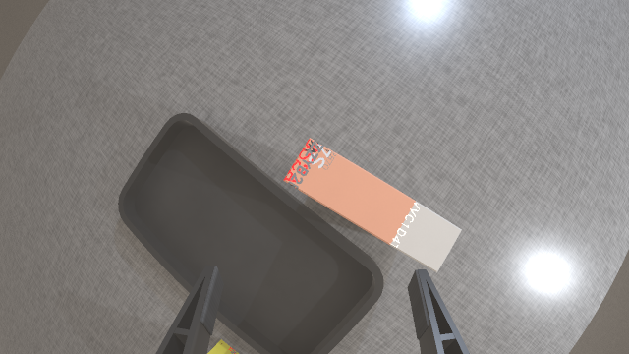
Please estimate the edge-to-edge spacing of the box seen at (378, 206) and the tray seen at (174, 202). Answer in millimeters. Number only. 14
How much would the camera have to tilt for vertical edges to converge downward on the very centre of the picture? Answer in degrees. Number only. 7
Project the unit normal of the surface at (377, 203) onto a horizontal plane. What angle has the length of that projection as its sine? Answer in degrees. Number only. 0
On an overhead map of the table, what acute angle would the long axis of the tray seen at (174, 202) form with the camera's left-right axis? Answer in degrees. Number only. 39
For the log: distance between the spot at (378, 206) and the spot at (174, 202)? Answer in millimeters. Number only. 240
